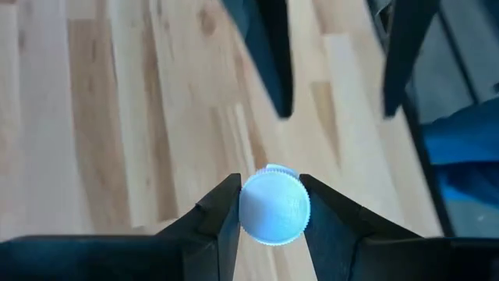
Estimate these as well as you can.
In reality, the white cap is 2.6 cm wide.
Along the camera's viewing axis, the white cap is 8.7 cm out.
